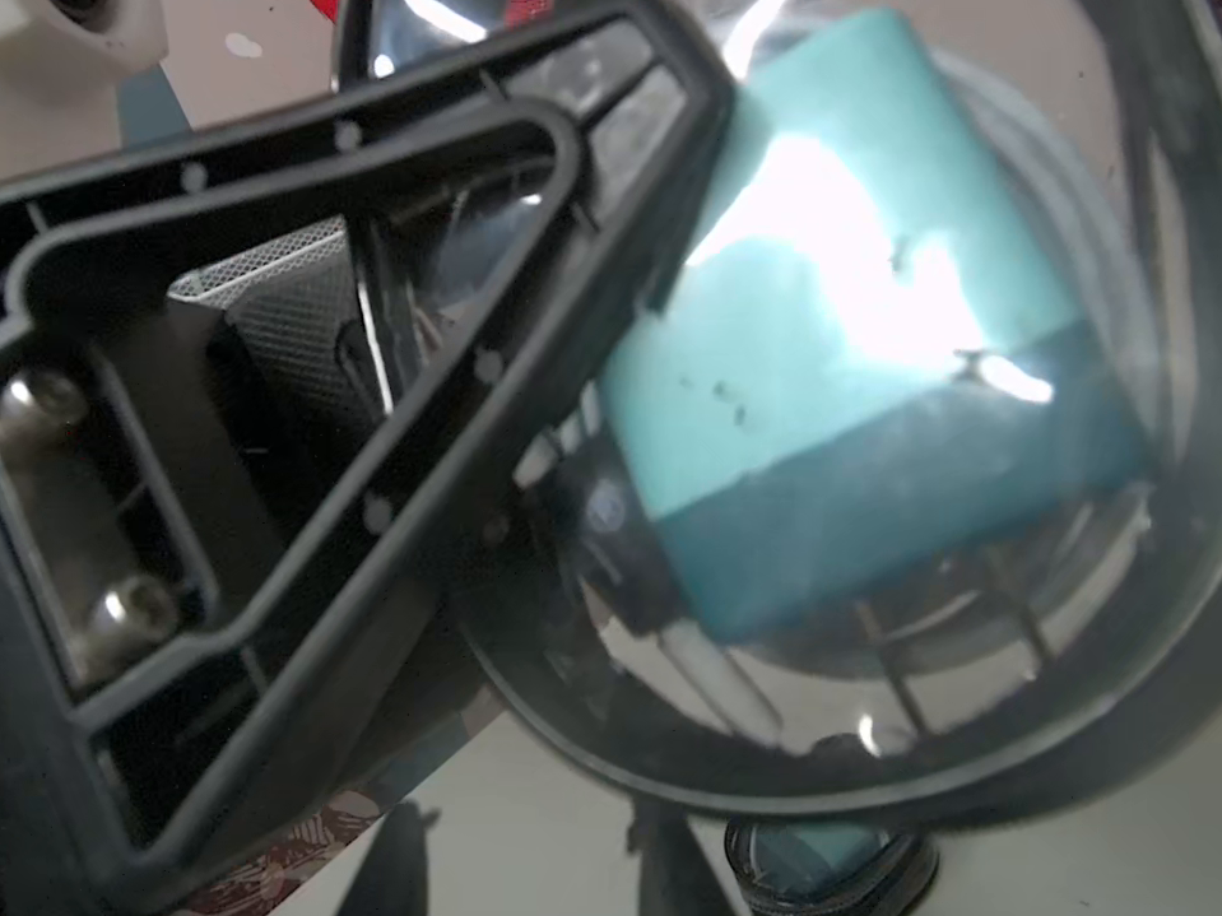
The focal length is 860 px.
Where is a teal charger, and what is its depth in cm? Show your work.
Position in the image: (863, 400)
Edge pixels: (611, 431), (1032, 228)
Apparent span = sqrt((1032 - 611)^2 + (431 - 228)^2) = 467 px
Real span: about 3.9 cm
Depth = focal length * real span / apparent span = 860 * 3.9 / 467 = 7.2 cm
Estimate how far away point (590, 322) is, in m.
0.078
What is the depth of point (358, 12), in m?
0.097
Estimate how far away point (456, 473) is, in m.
0.074
